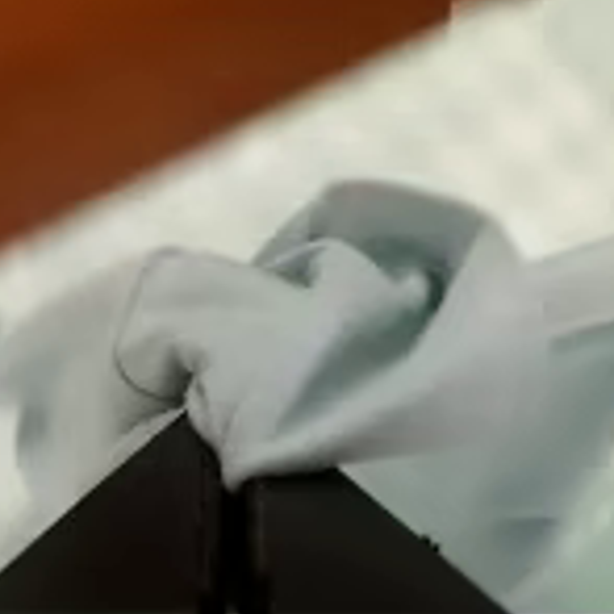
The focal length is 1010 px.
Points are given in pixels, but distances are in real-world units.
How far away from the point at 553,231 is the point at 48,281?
40.5 centimetres

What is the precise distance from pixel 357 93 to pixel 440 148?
82mm

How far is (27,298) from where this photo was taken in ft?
2.165

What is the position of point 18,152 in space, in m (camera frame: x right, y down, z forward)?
(-0.205, -0.110, 0.702)

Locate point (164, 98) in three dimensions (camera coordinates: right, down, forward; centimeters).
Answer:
(-10.9, -16.1, 76.5)

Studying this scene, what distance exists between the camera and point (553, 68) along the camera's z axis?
0.908 metres

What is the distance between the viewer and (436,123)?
32.94 inches

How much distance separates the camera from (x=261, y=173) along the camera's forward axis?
0.761m

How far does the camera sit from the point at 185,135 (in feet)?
2.483

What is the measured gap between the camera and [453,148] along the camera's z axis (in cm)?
83.0

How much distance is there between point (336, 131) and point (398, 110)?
64 mm

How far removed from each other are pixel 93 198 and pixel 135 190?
0.104ft

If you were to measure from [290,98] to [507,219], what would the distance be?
0.653 feet

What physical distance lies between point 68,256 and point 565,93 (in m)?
0.473

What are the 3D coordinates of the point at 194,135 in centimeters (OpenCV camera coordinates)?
(-8.6, -13.1, 76.0)

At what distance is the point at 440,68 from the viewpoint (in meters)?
0.867

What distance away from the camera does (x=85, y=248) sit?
68.8cm

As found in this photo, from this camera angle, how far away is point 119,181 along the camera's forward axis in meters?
0.721
